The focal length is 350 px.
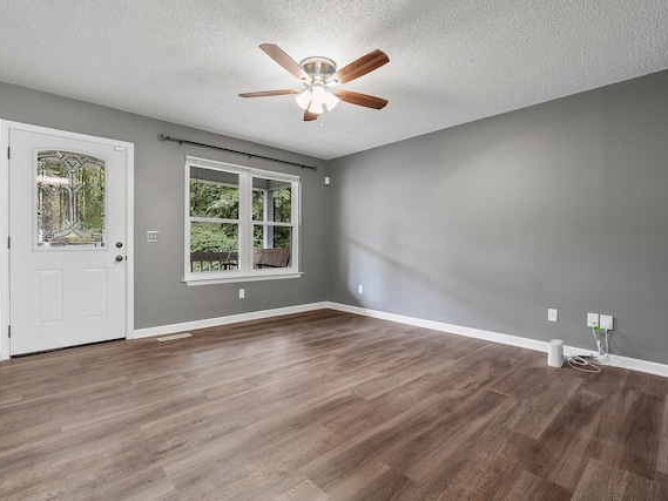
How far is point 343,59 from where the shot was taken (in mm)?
2743

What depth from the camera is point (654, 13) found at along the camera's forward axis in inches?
88.3

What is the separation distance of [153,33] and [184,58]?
0.33 meters

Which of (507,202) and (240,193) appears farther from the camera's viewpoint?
(240,193)

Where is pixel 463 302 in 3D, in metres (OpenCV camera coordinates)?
(1.56, 0.63, 4.25)

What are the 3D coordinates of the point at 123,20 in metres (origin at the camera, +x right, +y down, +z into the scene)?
(-1.41, -1.54, 2.29)

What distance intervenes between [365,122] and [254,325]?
2.94 metres

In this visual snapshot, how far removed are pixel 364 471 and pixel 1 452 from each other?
1.85 m

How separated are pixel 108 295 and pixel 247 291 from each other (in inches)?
67.2

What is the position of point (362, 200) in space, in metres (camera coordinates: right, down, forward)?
(0.43, -0.79, 5.43)

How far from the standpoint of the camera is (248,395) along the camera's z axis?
2461 millimetres

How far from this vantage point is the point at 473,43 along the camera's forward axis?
2577 mm

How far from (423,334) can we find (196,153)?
3.64m

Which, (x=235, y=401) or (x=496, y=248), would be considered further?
(x=496, y=248)

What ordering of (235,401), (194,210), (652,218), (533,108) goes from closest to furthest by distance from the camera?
(235,401)
(652,218)
(533,108)
(194,210)

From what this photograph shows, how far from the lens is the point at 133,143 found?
389cm

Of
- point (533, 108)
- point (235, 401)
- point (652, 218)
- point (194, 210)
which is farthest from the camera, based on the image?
point (194, 210)

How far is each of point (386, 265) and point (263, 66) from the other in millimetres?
3138

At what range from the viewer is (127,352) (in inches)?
134

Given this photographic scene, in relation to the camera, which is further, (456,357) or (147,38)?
(456,357)

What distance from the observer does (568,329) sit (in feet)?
11.4

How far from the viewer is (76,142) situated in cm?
352

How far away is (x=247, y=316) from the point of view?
491cm
